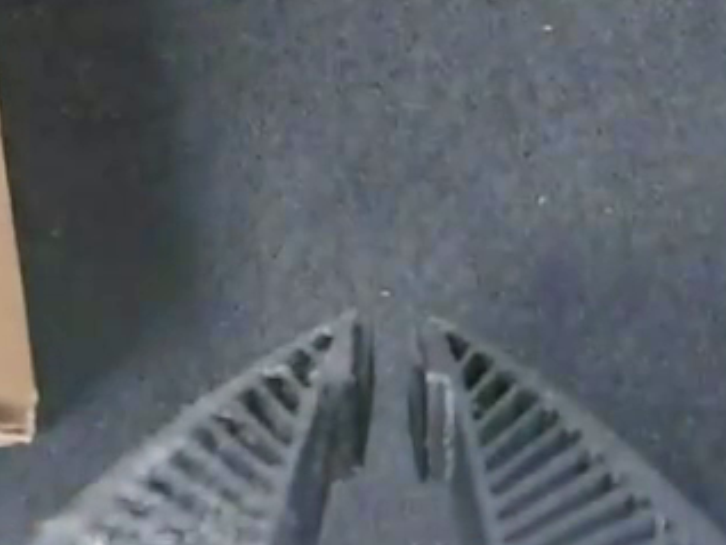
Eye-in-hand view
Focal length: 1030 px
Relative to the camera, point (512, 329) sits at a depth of 15.9cm.
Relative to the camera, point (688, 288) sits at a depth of 15.6cm.
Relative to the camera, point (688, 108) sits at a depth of 16.1cm.
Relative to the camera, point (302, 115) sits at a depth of 16.9cm.
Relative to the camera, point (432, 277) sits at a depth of 16.2cm.
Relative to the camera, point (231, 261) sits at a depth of 16.6cm.
